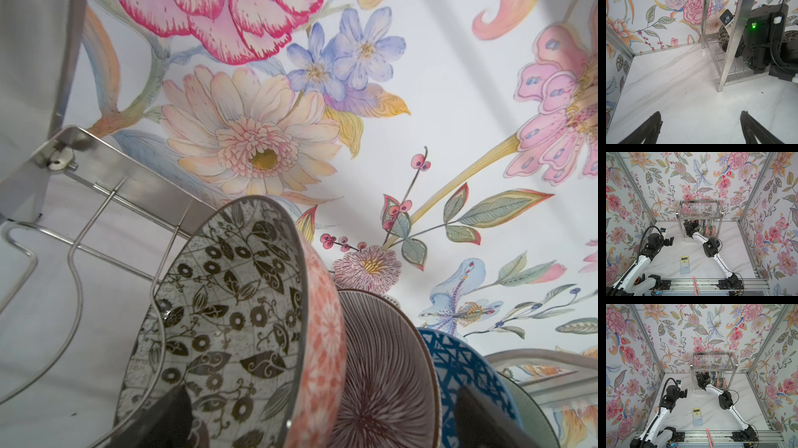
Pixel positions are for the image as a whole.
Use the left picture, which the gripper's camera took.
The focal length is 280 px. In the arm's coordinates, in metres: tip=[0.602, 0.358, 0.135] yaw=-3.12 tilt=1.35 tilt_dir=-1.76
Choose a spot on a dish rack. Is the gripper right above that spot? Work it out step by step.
Dish rack: pixel (13, 193)
Going straight down, the gripper lands at: (317, 401)
Error right in the image ≈ -0.116 m
Error up in the image ≈ 0.065 m
Image right, in the arm's axes = (cos(yaw), sin(yaw)) = (cos(-3.12), sin(-3.12)) = (-1.000, -0.022)
Image up, in the arm's axes = (-sin(yaw), cos(yaw)) = (0.022, -1.000)
Move = error right × image right + error up × image up = -0.116 × (-1.000, -0.022) + 0.065 × (0.022, -1.000) = (0.117, -0.062) m
Goal = tip + move = (0.602, 0.358) + (0.117, -0.062) = (0.719, 0.296) m
Length of the move = √(0.117² + (-0.062)²) = 0.132 m
Lined up (within 0.02 m)? 0.132 ≥ 0.02, so no
